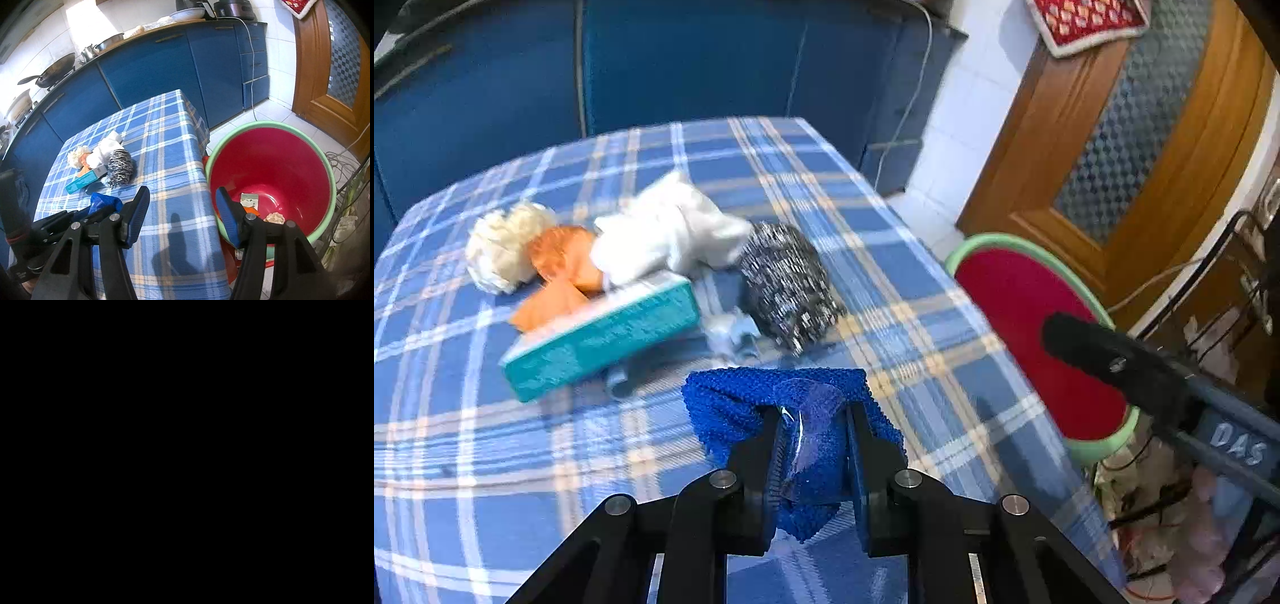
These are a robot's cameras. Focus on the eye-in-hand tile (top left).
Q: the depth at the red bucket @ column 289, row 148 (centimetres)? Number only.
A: 24.4
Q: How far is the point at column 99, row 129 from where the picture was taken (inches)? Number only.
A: 16.2
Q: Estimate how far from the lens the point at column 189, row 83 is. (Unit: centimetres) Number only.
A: 73.9
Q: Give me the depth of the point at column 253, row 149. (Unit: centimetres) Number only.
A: 29.1
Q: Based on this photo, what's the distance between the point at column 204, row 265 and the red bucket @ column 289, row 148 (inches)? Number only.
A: 10.9
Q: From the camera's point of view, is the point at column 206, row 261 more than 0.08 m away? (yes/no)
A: Yes
